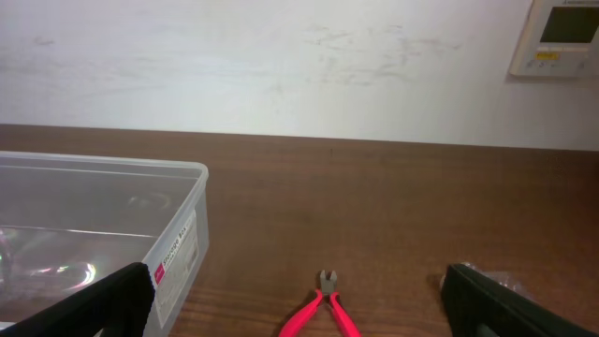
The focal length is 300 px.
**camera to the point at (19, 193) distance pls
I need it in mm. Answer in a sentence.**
Along the camera's viewing axis, the point at (19, 193) is 346 millimetres out.

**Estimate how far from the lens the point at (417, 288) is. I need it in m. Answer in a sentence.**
The camera is separated from the point at (417, 288) by 0.297 metres.

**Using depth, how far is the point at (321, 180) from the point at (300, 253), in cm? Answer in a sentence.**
The distance of the point at (321, 180) from the point at (300, 253) is about 15.9 centimetres.

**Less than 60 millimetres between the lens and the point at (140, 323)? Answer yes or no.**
No

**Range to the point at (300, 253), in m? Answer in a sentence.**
The distance from the camera to the point at (300, 253) is 0.338 metres.

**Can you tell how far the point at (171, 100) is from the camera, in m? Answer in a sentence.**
The camera sees the point at (171, 100) at a depth of 0.626 metres.

